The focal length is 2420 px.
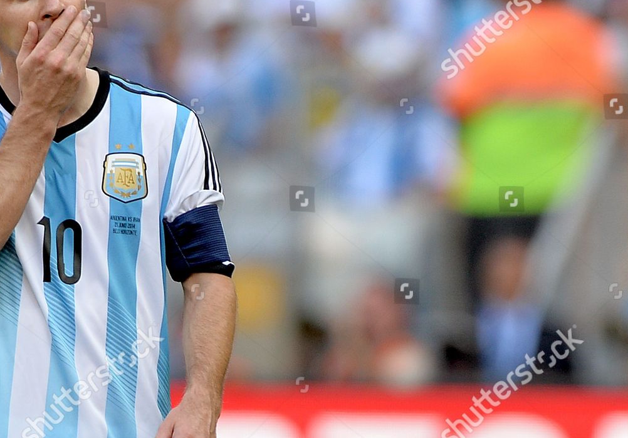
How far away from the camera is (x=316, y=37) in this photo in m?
13.3

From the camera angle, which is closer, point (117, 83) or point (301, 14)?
point (117, 83)

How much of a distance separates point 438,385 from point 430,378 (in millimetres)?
743

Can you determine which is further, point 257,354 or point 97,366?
point 257,354

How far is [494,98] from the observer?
42.9 ft

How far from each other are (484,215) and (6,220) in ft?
25.1

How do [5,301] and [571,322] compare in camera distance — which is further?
[571,322]

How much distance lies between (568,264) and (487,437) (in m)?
2.98

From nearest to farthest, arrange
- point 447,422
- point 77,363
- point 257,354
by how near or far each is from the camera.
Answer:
point 77,363
point 447,422
point 257,354

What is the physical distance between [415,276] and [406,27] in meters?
2.06

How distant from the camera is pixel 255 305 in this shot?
12237 millimetres

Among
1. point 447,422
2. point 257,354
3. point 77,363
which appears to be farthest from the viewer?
point 257,354

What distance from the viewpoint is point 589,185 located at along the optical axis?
12802 mm

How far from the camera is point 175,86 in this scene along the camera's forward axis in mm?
13601

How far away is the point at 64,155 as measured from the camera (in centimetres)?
552

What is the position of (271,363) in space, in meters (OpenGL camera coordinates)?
(-0.21, -0.72, -12.17)

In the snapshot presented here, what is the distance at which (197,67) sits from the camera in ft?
44.8

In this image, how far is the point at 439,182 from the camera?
12955mm

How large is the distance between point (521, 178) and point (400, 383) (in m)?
2.31

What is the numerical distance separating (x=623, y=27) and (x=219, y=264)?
8578mm

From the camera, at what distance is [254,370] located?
12.0 m

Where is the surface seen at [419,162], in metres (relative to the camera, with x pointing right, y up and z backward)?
(0.57, 0.30, -13.06)

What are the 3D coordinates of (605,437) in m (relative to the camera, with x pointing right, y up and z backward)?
(1.17, -0.88, -9.71)
